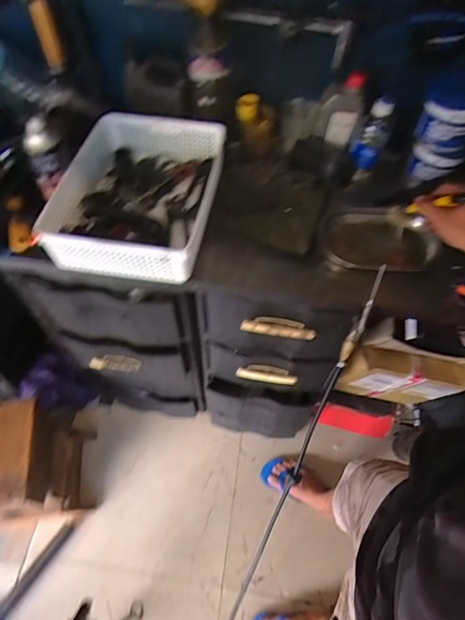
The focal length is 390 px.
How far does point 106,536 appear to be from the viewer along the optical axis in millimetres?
1201

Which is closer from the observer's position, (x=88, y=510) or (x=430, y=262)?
(x=430, y=262)

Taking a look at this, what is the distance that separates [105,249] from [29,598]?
1.133 meters

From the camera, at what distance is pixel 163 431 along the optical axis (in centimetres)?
139.6

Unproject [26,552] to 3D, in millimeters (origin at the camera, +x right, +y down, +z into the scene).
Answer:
(-616, 724, 1178)

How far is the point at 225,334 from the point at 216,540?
75.0 cm

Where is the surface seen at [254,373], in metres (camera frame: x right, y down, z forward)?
(0.052, 0.150, 0.931)

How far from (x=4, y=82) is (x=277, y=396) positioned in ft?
3.009

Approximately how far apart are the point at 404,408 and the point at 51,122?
1202 millimetres

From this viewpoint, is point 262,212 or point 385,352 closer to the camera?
point 262,212

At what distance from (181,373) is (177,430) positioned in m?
0.441

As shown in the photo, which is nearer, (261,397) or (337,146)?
(337,146)

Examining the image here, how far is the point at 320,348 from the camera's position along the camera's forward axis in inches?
33.03

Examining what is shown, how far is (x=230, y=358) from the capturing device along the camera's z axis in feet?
3.034

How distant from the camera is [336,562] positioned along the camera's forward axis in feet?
4.043

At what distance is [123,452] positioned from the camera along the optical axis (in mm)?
1347

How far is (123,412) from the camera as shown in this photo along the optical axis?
1421 mm

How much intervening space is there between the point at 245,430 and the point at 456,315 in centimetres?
87.7

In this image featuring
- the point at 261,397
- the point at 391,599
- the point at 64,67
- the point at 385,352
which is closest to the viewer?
the point at 391,599

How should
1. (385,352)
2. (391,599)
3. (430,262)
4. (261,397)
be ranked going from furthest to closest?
1. (261,397)
2. (385,352)
3. (430,262)
4. (391,599)

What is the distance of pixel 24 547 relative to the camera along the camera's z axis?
1193mm

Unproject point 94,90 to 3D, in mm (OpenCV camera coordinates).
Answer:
(-300, -479, 862)

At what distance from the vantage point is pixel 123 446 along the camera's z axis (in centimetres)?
135.7
